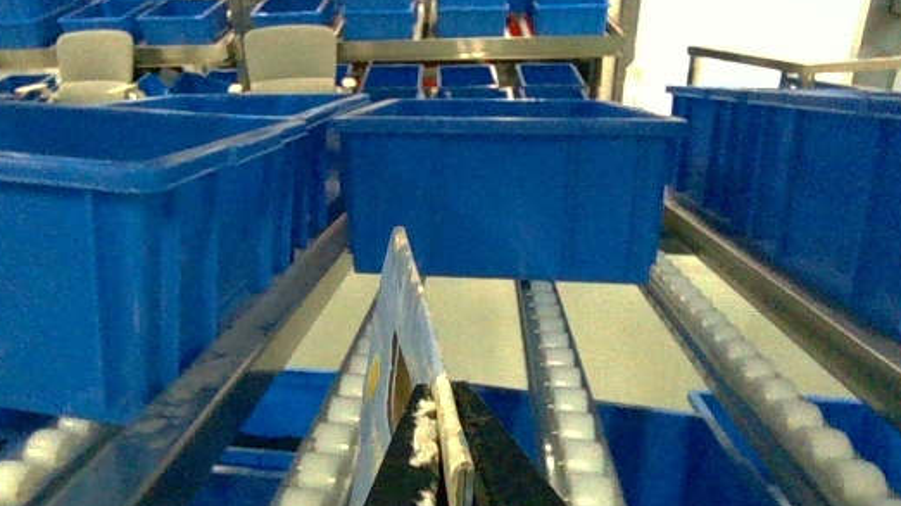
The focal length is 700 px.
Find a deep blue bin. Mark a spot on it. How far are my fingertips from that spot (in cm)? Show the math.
Where the fingertips would meet: pixel (436, 412), depth ≈ 10.0 cm
Deep blue bin: pixel (551, 208), depth ≈ 71.5 cm
Forward = object depth - fingertip depth = 71.5 - 10.0 = 61.5 cm
Right of the fingertips ≈ 17.1 cm
Down from the fingertips ≈ -7.1 cm
Distance = sqrt(forward^2 + right^2 + down^2) = sqrt(61.5^2 + 17.1^2 + (-7.1)^2) = 64.2 cm
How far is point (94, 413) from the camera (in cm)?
44.0
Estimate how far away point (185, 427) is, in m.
0.401
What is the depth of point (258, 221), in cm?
61.3
